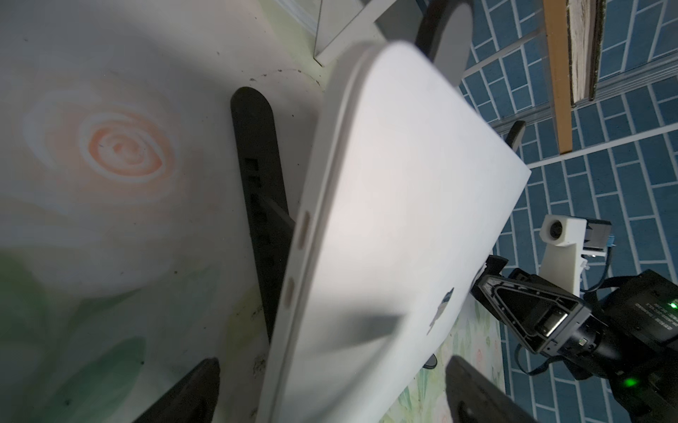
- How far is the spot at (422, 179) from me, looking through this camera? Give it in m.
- 0.067 m.
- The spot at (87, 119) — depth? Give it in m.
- 0.103 m.
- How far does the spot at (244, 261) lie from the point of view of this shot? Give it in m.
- 0.146 m.
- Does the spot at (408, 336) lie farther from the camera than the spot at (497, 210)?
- No.
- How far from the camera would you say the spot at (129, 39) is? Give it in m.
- 0.118 m.
